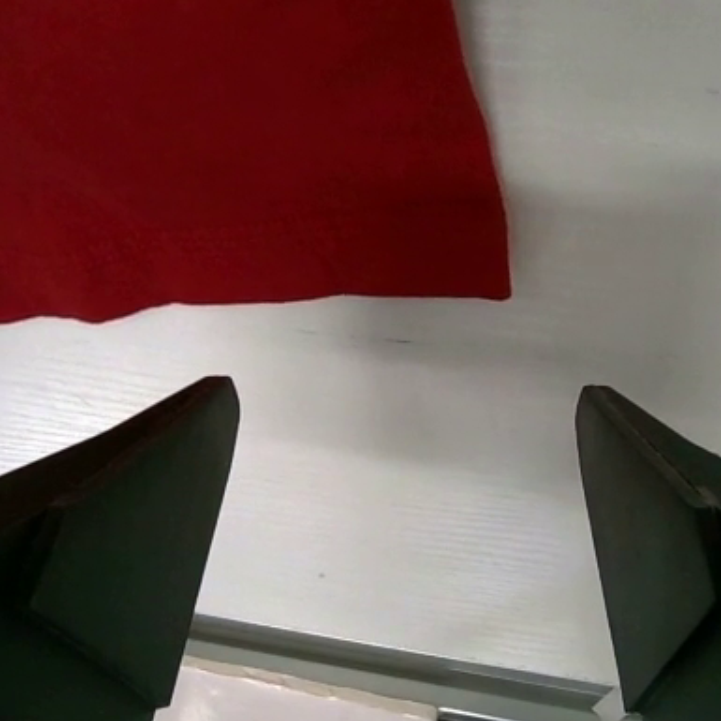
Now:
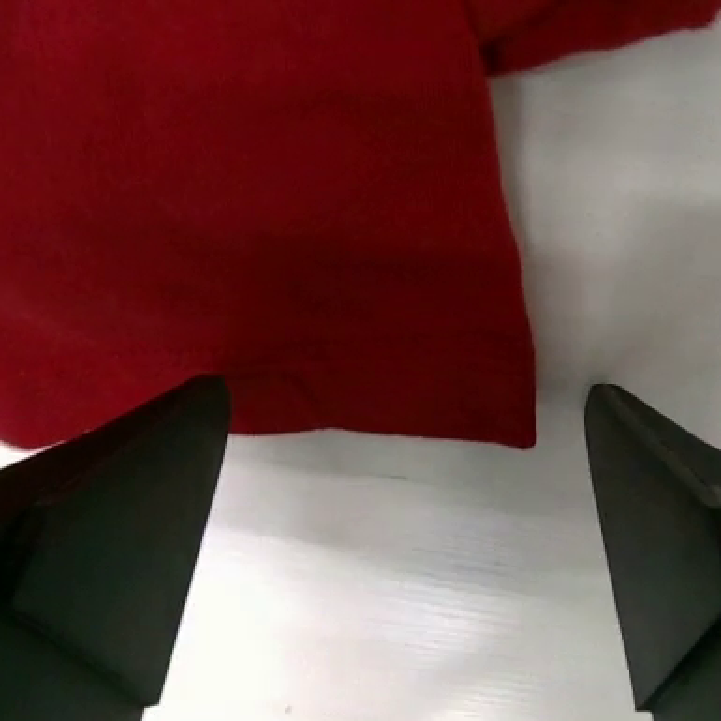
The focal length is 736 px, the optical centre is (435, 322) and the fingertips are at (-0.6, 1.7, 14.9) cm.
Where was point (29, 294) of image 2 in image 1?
[94, 175]
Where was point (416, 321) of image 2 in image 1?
[406, 188]
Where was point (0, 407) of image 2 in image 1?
[74, 284]
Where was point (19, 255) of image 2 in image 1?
[86, 139]
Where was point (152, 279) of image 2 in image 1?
[191, 159]
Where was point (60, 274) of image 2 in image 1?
[118, 154]
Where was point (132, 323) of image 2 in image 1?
[177, 200]
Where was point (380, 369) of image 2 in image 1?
[381, 235]
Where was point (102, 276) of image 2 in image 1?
[150, 156]
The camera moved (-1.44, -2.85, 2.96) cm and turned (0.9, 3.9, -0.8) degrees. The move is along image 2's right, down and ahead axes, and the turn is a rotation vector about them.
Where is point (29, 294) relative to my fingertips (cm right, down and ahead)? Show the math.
In image 1: (94, 175)
Lens distortion: small
With the camera's turn undone = (94, 175) rotated by (-0.9, -3.9, 0.8) degrees = (34, 177)
Disparity in y = 177 − 294 = -117 px
Pixels from centre = 177 − 322 = -145 px
Depth = (focal length × move down − pixels from centre × move ahead) ÷ disparity = (736 × (-2.85) − (-145) × 2.96) ÷ (-117) = (-2097.6 − (-429.2)) ÷ (-117) = -1668.4 ÷ (-117) = 14.3 cm
Right of the camera = (x − centre x) × depth ÷ focal length = (29 − 435) × 14.3 ÷ 736 = -7.9 cm
Down from the camera = (y − centre y) × depth ÷ focal length = (294 − 322) × 14.3 ÷ 736 = -0.5 cm
From the fingertips = (right, down, depth) − fingertips = (-7.9, -0.5, 14.3) − (-0.6, 1.7, 14.9) = (-7.3, -2.2, -0.6) cm
Is that point where the fingertips would close? no
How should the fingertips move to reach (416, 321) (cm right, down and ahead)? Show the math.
In image 1: (406, 188)
Lens distortion: small
With the camera's turn undone = (406, 188) rotated by (-0.9, -3.9, 0.8) degrees = (358, 199)
Disparity in y = 199 − 321 = -122 px
Pixels from centre = 199 − 322 = -123 px
Depth = (focal length × move down − pixels from centre × move ahead) ÷ disparity = (736 × (-2.85) − (-123) × 2.96) ÷ (-122) = (-2097.6 − (-364.08)) ÷ (-122) = -1733.52 ÷ (-122) = 14.2 cm
Right of the camera = (x − centre x) × depth ÷ focal length = (416 − 435) × 14.2 ÷ 736 = -0.4 cm
Down from the camera = (y − centre y) × depth ÷ focal length = (321 − 322) × 14.2 ÷ 736 = 0.0 cm
From the fingertips = (right, down, depth) − fingertips = (-0.4, 0.0, 14.2) − (-0.6, 1.7, 14.9) = (0.2, -1.7, -0.7) cm
Is that point where the fingertips would close? maybe
